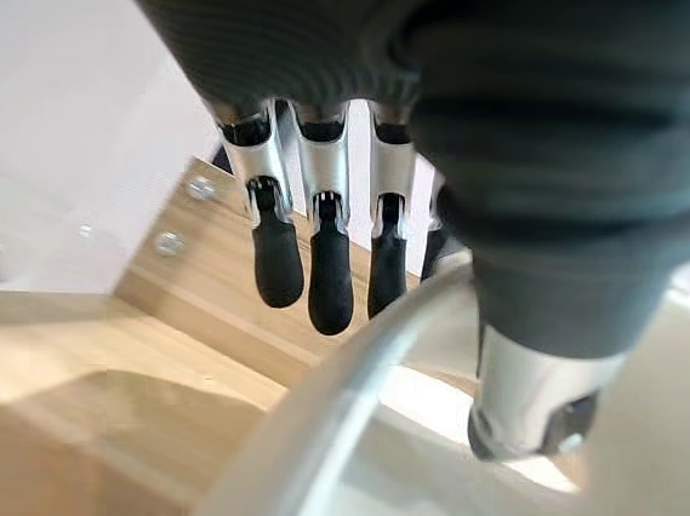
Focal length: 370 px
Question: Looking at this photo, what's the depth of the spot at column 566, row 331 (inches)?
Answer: 2.4 inches

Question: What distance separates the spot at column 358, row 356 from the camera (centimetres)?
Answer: 7.0 centimetres

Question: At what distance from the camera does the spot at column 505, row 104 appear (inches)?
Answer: 2.0 inches

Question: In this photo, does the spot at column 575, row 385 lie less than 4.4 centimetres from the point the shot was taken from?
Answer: no

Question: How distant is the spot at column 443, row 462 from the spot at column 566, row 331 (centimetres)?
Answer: 8.4 centimetres

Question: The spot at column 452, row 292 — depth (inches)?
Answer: 3.0 inches

